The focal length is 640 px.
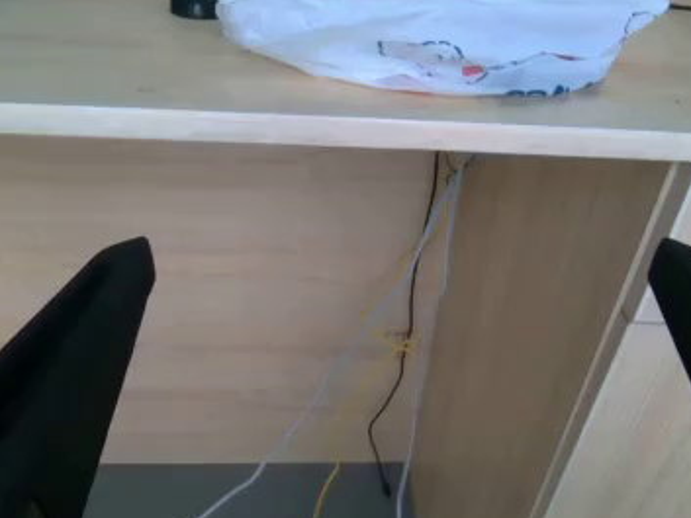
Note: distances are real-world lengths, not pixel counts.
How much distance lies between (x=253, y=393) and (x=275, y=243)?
13.37 inches

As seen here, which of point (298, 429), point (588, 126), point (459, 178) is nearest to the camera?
point (588, 126)

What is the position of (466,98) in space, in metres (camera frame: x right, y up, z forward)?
(0.074, 0.097, 0.399)

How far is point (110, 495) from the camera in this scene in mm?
1205

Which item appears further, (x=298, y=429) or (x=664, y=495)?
(x=298, y=429)

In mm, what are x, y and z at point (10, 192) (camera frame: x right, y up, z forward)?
(-479, 93, 927)

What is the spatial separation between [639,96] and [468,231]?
1.485 feet

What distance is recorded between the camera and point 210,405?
47.07 inches

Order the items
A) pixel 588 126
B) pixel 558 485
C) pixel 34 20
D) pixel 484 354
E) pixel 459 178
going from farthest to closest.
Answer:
pixel 459 178 → pixel 484 354 → pixel 558 485 → pixel 34 20 → pixel 588 126

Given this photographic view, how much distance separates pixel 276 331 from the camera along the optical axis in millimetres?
1092

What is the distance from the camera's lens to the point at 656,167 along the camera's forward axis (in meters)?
0.435

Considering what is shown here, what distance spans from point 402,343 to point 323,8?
2.639 ft

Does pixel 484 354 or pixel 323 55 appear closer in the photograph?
pixel 323 55

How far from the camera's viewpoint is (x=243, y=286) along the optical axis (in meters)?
1.034

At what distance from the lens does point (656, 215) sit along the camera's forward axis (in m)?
0.438

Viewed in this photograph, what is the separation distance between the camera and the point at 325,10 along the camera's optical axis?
14.26 inches

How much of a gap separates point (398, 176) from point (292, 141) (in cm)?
57.5

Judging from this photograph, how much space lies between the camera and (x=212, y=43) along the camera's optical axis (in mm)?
466

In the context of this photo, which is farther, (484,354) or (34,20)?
(484,354)

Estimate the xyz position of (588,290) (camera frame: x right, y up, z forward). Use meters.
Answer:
(0.202, -0.028, 0.531)

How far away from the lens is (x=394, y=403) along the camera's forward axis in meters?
1.185

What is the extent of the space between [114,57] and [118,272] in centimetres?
35.6

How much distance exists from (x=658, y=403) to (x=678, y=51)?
291 mm
